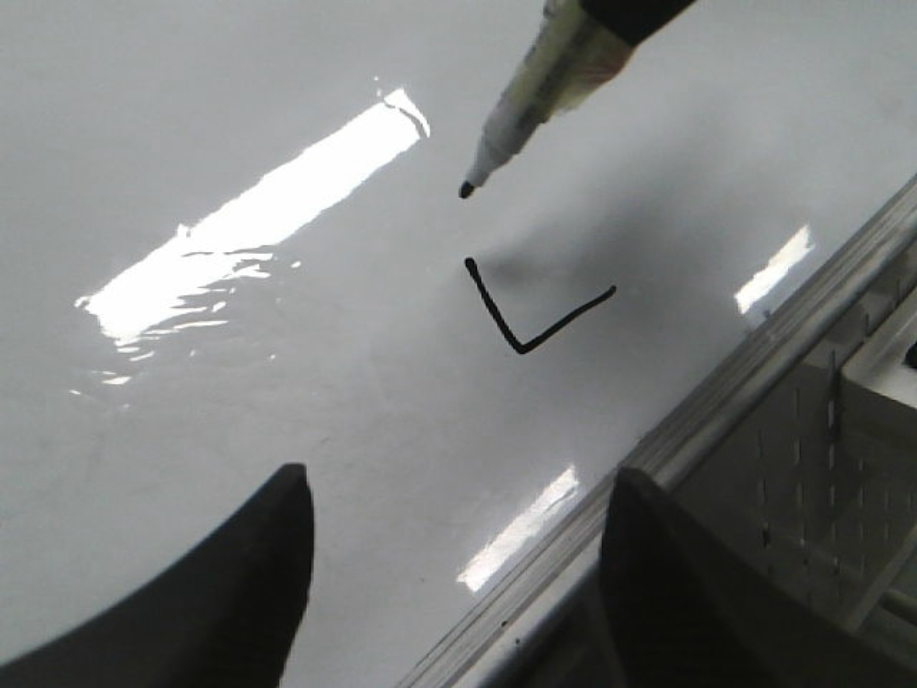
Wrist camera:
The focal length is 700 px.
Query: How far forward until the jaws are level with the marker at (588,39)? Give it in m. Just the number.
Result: 0.111
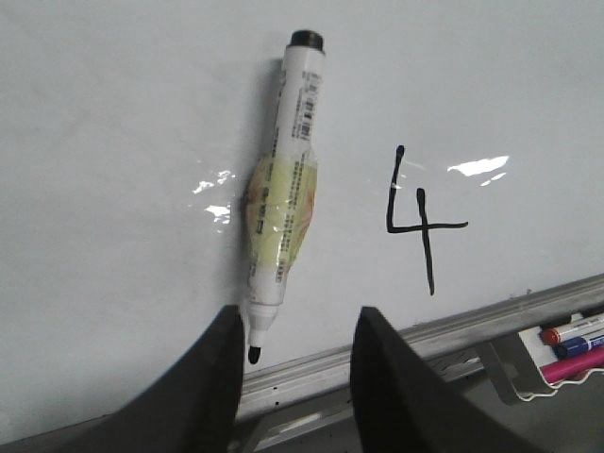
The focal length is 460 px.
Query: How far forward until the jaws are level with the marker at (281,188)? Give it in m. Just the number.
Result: 0.071
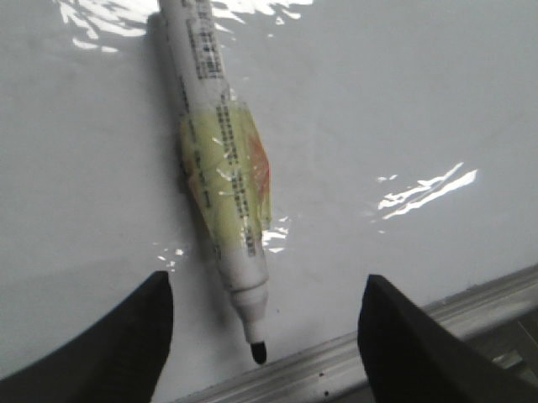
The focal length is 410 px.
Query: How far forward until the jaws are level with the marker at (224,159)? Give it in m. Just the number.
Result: 0.030
